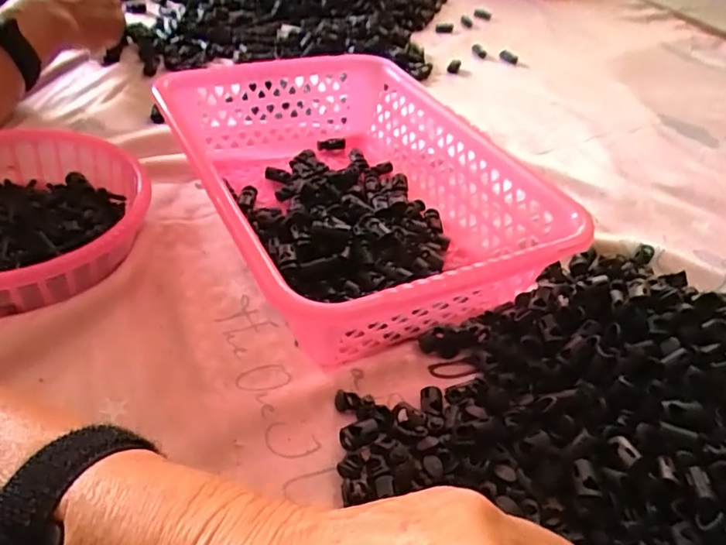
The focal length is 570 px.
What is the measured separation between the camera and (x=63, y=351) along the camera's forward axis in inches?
13.16

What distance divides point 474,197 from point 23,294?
314 mm

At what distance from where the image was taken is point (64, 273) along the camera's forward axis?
0.33 meters

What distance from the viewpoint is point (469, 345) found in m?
0.36

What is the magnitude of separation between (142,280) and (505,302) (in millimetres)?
242

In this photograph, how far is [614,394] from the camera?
315mm

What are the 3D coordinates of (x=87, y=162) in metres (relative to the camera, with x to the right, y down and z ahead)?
(-0.211, -0.084, 0.432)

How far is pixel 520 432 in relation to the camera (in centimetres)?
30.4

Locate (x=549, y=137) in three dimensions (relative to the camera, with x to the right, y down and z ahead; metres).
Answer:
(0.197, -0.143, 0.600)

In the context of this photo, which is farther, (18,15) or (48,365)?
(18,15)

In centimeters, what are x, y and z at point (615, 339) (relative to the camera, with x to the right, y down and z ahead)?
(14.9, 3.9, 33.3)

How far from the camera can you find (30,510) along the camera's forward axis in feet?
0.57

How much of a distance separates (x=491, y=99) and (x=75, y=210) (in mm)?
472

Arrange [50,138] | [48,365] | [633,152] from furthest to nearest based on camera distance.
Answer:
1. [633,152]
2. [50,138]
3. [48,365]

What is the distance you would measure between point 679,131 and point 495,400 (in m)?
0.50

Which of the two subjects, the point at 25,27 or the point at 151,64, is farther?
the point at 151,64

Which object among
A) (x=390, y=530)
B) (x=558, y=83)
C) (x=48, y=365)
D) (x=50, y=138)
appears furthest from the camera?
(x=558, y=83)

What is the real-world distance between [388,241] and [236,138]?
19.0 cm

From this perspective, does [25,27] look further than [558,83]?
No

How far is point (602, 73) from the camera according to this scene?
0.74 meters

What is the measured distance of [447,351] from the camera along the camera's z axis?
359 millimetres

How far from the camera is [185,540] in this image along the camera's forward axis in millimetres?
167

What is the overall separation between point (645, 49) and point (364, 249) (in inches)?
26.89
